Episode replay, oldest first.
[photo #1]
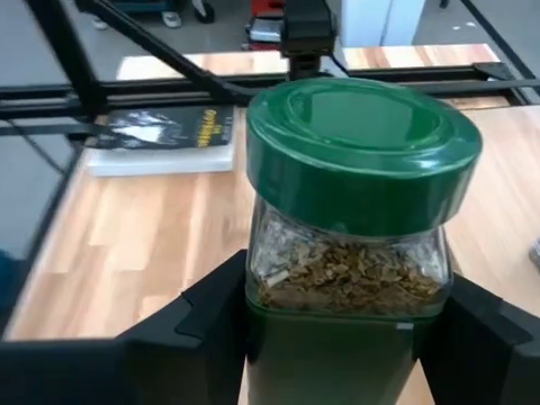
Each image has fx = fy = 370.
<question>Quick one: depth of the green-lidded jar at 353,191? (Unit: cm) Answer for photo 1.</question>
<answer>5.8</answer>
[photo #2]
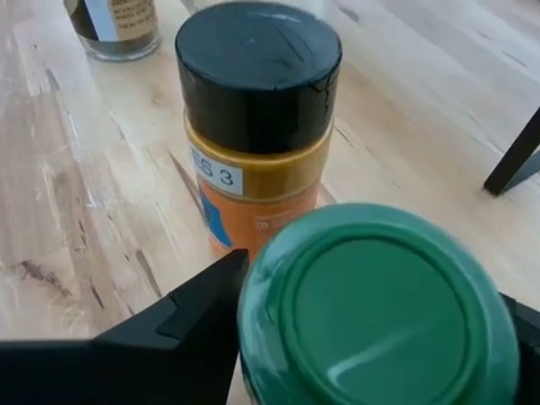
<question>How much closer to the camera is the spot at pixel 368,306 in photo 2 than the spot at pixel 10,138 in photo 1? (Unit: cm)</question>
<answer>171.0</answer>
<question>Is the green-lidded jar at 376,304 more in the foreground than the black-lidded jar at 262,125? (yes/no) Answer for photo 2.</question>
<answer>yes</answer>
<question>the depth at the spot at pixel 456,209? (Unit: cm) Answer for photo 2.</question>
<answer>20.3</answer>
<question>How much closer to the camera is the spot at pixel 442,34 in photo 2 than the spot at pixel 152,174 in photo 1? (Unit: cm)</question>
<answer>23.5</answer>
